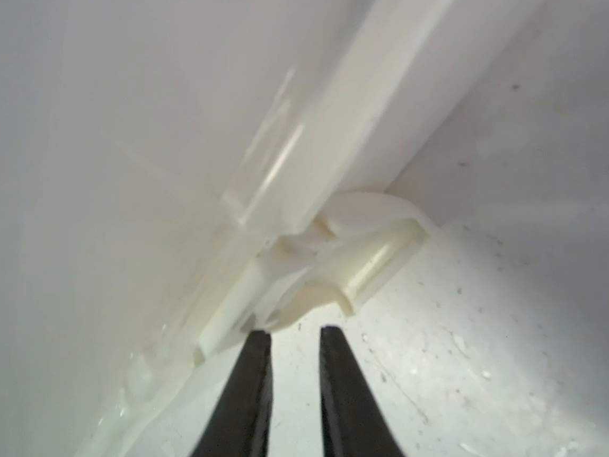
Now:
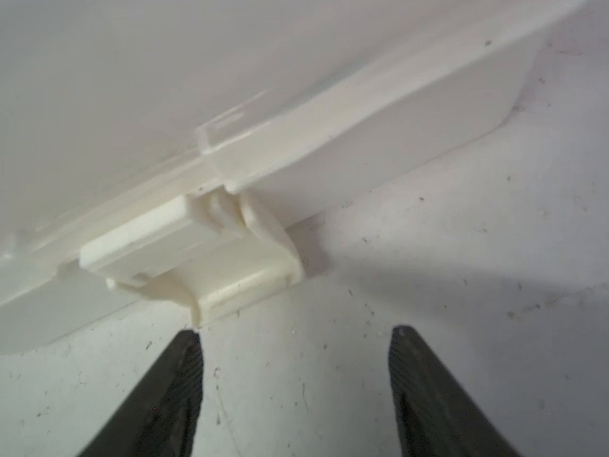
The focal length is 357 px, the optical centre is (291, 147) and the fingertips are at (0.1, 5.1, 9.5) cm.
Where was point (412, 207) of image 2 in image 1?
[508, 103]
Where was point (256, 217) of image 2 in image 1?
[342, 224]
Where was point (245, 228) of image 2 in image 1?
[337, 238]
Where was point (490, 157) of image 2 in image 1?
out of view
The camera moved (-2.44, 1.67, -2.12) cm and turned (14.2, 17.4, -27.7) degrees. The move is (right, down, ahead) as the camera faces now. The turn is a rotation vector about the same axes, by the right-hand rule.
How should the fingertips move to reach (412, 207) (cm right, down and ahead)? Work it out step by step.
In image 1: (508, 103)
Lens distortion: small, but non-square pixels can throw off triangulation
Depth by eye ≈ 14.0 cm
Right of the camera ≈ 4.8 cm
Down from the camera ≈ 2.2 cm
Offset = (right, down, depth) − fingertips = (4.8, 2.2, 14.0) − (0.1, 5.1, 9.5) = (4.7, -2.9, 4.5) cm
Between the fingers? no
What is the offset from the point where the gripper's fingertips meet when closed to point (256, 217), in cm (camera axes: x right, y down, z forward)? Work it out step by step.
In image 1: (342, 224)
Lens distortion: small
Without the rotation = (342, 224) rotated by (-14.2, -17.4, 27.7) degrees = (166, 313)
Parallax in y = 313 − 217 = 96 px
Pixels from centre = 313 − 147 = 166 px
Depth = (focal length × move down − pixels from centre × move ahead) ÷ parallax = (357 × 1.67 − 166 × (-2.12)) ÷ 96 = (596.19 − (-351.92)) ÷ 96 = 948.11 ÷ 96 = 9.9 cm
Right of the camera = (x − centre x) × depth ÷ focal length = (256 − 291) × 9.9 ÷ 357 = -1.0 cm
Down from the camera = (y − centre y) × depth ÷ focal length = (217 − 147) × 9.9 ÷ 357 = 1.9 cm
Offset = (right, down, depth) − fingertips = (-1.0, 1.9, 9.9) − (0.1, 5.1, 9.5) = (-1.1, -3.2, 0.4) cm
Between the fingers? no
